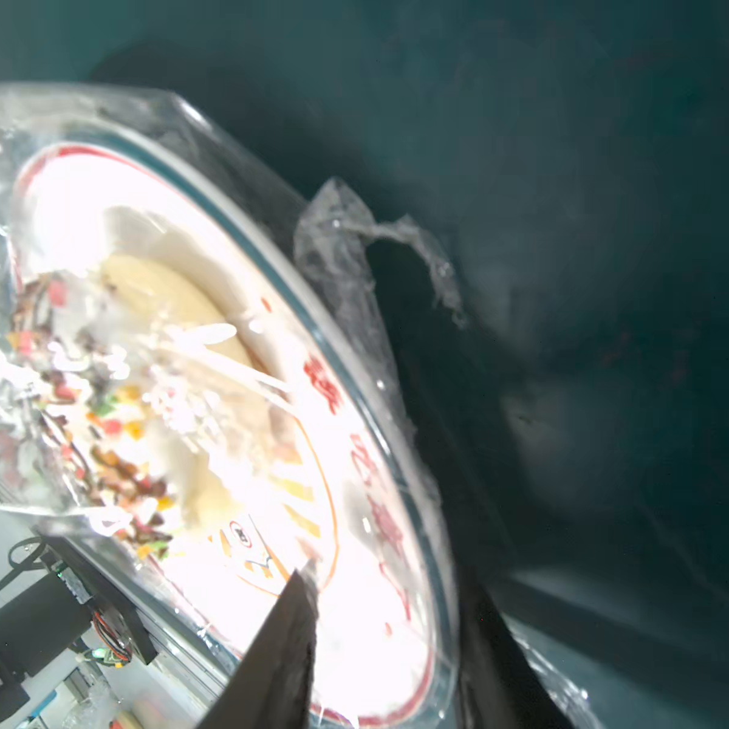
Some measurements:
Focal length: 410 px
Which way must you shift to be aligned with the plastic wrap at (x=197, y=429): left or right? Compared with the jaws, the plastic wrap at (x=197, y=429) is off to the left.
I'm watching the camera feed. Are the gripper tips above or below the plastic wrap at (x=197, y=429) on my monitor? In the picture, the gripper tips are below the plastic wrap at (x=197, y=429).
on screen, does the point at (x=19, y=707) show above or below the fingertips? In the image, the point at (x=19, y=707) is below the fingertips.
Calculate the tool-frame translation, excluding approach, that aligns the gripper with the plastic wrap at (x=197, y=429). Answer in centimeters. To line the gripper up with the plastic wrap at (x=197, y=429) in its own frame, it should move 4.6 cm left and 2.8 cm up.
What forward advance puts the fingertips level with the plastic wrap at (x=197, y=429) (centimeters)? The fingertips would draw level with the plastic wrap at (x=197, y=429) after a forward move of 2.2 cm.
